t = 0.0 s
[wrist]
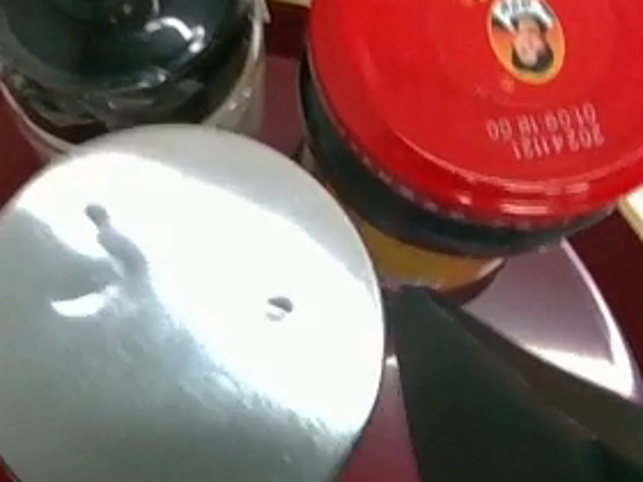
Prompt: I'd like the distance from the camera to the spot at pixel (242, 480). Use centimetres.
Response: 11.7 cm

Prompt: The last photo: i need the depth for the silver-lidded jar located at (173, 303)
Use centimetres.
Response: 12.1 cm

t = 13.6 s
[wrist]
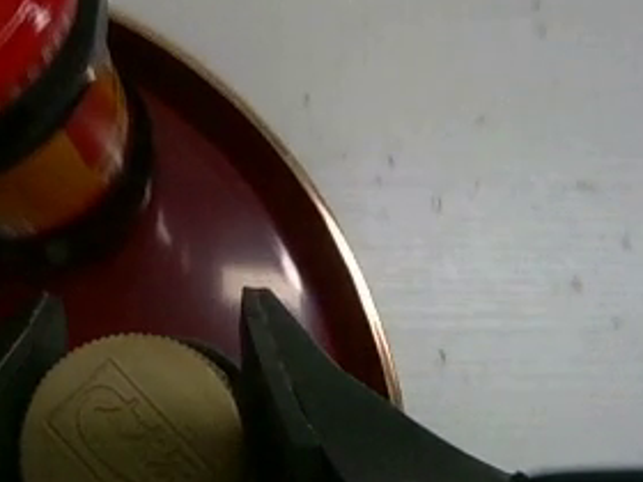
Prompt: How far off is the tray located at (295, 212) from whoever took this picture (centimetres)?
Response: 25.6 cm

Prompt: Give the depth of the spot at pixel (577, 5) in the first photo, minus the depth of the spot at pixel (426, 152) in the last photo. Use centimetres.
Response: -12.7 cm

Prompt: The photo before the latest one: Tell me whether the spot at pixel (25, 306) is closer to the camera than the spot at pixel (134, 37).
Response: Yes

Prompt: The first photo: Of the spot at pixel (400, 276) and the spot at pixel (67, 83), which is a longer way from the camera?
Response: The spot at pixel (400, 276)

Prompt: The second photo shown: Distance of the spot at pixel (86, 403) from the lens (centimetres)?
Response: 10.3 cm

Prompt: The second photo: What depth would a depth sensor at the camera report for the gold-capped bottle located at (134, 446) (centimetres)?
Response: 10.2 cm

